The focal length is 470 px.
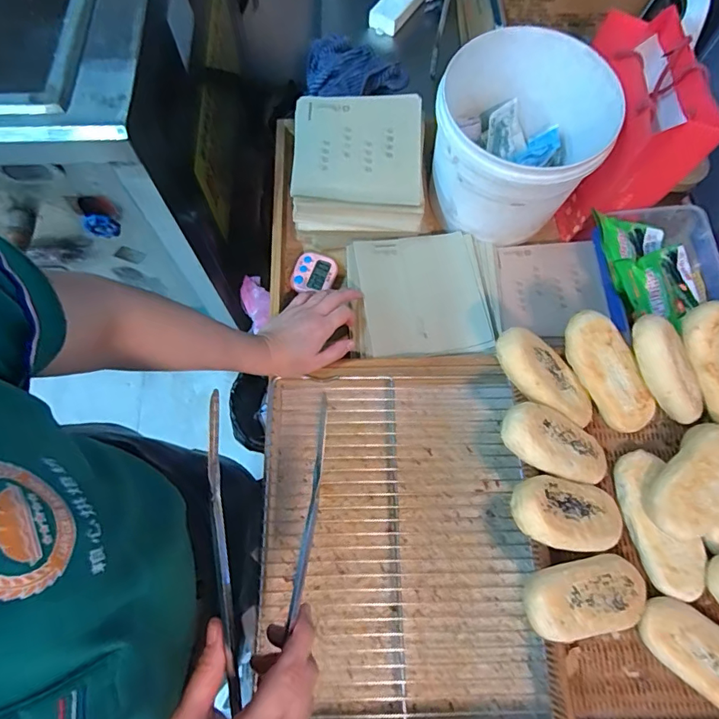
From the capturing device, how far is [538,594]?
16.74 inches

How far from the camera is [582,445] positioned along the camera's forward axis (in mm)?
504

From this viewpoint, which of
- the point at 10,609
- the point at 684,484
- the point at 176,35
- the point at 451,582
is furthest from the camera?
the point at 176,35

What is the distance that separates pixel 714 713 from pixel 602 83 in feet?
2.356

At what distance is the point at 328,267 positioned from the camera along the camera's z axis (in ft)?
2.214

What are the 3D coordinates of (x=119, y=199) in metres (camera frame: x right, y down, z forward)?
(-0.404, -0.269, 0.791)

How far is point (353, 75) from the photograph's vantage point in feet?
2.632

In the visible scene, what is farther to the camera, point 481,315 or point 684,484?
point 481,315

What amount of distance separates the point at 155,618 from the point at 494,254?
23.67 inches

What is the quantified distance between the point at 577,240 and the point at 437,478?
41.0 cm

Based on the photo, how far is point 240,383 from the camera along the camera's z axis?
124.9cm

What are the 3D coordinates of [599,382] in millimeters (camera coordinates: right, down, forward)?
(269, 26, 524)

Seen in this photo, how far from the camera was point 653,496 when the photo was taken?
49.4cm

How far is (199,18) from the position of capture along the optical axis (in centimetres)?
101.5

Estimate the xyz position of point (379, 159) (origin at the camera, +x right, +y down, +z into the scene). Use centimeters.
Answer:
(2.8, -27.3, 63.8)

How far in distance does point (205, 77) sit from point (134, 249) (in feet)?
1.375

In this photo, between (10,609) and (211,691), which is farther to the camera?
(211,691)

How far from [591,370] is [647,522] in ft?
0.566

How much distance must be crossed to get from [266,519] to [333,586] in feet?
0.367

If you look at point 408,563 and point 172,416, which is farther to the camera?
point 172,416

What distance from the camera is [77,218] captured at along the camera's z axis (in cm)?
81.7

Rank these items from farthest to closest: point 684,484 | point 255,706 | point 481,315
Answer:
point 481,315 → point 684,484 → point 255,706

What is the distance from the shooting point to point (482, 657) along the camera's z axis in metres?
0.529
